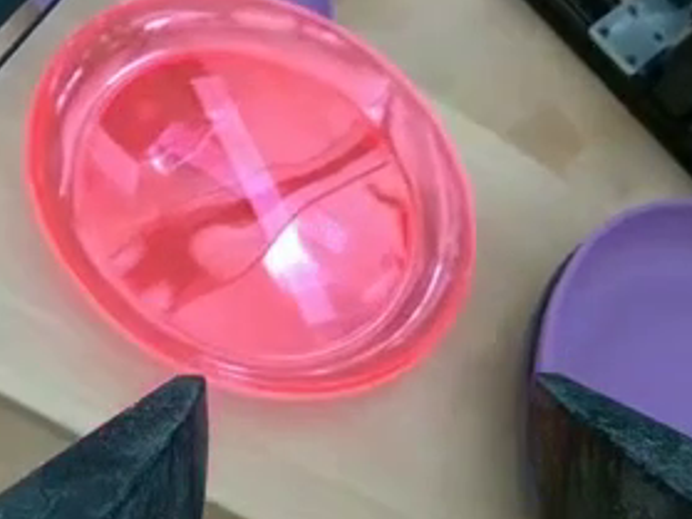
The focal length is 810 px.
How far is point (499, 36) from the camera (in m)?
0.621
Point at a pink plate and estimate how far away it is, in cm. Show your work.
Position in the image: (246, 187)
Opposite edges: (55, 53), (442, 335)
Span in the image = √((442 - 55)² + (335 - 53)²) = 479 px
Actual span ≈ 15.8 cm
Distance = focal length · actual span / span in the image = 810 · 15.8 / 479 = 26.7 cm
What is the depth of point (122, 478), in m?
0.074
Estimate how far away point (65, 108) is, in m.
0.259
